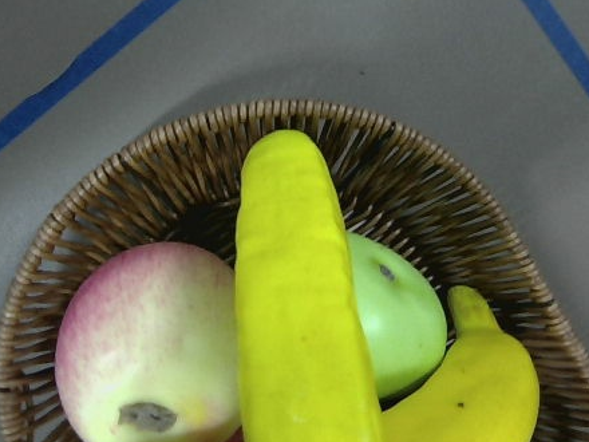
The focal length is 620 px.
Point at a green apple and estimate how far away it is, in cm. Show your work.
Location: (403, 323)
Endpoints: (385, 246), (418, 385)
Apparent span = √((418 − 385)² + (385 − 246)²) = 143 px
Real span ≈ 5.2 cm
Distance = focal length × real span ÷ apparent span = 620 × 5.2 ÷ 143 = 22.5 cm
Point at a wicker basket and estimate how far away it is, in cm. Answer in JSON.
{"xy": [169, 186], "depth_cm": 26.3}
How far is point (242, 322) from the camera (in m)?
0.173
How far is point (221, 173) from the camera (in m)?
0.269
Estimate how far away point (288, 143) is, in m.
0.213
